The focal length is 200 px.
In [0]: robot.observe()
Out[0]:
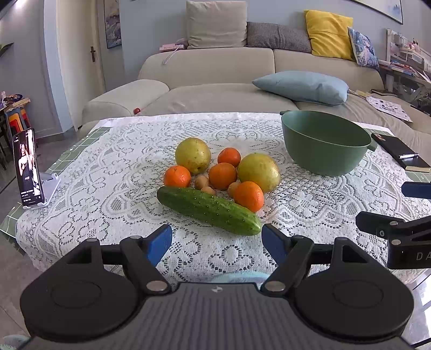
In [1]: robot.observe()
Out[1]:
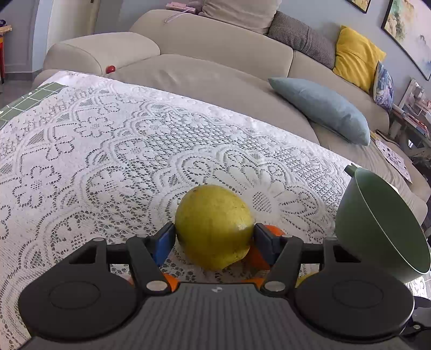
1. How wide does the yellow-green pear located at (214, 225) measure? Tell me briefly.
About 55 mm.
